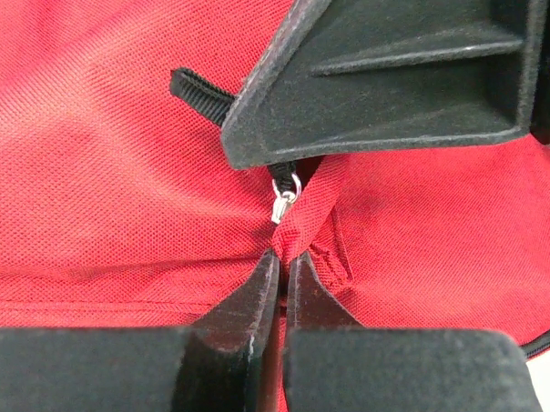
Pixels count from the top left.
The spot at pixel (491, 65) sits 9.1cm from the camera.
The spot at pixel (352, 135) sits 10.9cm from the camera.
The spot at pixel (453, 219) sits 18.3cm from the camera.
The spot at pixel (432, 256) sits 17.3cm from the camera.
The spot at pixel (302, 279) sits 10.9cm from the camera.
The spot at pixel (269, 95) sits 10.4cm from the camera.
